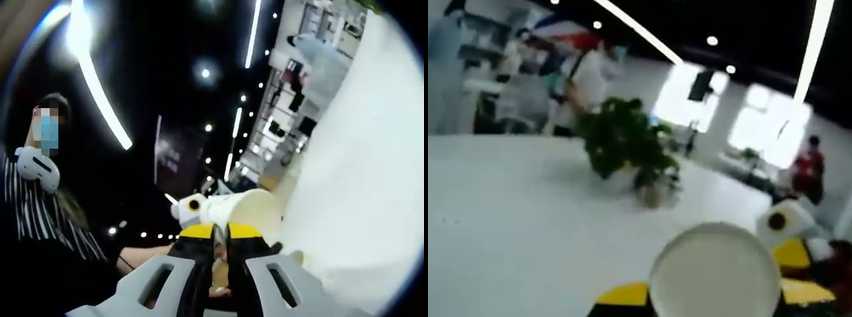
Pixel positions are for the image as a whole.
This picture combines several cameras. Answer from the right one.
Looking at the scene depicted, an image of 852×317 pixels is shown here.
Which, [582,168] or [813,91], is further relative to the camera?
[813,91]

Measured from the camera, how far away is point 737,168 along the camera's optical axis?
309.6 cm

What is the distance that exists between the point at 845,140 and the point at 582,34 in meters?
6.53

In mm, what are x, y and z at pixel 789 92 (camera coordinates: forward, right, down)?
(4391, 3157, -1548)

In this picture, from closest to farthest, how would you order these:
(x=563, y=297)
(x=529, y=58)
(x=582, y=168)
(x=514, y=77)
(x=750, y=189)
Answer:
(x=563, y=297)
(x=582, y=168)
(x=750, y=189)
(x=514, y=77)
(x=529, y=58)

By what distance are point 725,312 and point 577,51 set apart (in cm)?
598.8

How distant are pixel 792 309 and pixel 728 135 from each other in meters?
5.31

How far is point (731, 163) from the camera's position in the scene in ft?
10.54

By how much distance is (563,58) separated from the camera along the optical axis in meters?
4.56

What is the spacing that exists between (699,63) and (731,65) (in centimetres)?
83.8

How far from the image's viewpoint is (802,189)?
8.291 ft

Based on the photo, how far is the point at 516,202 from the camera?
56.5cm

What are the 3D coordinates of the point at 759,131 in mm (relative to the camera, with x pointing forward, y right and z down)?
(4668, 2533, -611)

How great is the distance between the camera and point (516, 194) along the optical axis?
23.32 inches

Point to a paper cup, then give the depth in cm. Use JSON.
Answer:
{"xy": [713, 284], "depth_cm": 7.9}

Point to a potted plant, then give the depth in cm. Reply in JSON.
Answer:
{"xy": [625, 142], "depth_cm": 73.0}

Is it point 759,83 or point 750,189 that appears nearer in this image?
point 750,189

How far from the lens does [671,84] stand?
5607mm

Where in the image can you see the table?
[470, 241]

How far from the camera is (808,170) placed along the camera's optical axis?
2.56m
